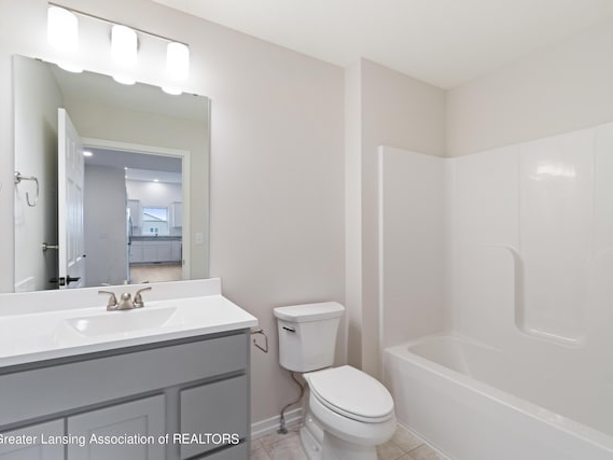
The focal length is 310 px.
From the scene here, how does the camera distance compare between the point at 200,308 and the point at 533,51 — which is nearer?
the point at 200,308

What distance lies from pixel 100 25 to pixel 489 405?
8.70 ft

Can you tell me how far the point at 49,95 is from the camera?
1405 millimetres

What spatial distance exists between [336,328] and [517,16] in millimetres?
2063

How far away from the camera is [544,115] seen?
82.0 inches

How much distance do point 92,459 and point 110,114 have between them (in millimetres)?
1437

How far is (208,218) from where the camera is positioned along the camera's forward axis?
5.71 ft

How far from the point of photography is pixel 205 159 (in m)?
1.75

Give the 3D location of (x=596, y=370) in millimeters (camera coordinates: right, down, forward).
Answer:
(1625, 785, 1753)

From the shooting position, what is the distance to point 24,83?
4.41 feet

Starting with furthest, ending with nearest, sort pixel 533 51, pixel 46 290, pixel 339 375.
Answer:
pixel 533 51
pixel 339 375
pixel 46 290

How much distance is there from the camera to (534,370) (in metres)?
2.00

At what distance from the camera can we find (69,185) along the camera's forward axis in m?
1.45

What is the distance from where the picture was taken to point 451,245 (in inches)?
100.0

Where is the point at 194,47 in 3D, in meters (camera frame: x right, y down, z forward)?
(-0.62, -1.01, 1.72)

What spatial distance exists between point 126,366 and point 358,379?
1103 mm

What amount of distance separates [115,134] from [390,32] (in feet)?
5.46

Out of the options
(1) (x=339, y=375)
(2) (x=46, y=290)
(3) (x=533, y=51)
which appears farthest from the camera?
(3) (x=533, y=51)

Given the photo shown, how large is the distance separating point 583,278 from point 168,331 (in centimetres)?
225

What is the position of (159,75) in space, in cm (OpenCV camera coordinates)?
(-77, -81, 164)

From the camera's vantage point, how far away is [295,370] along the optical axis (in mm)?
1853

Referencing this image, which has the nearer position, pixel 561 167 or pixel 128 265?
pixel 128 265
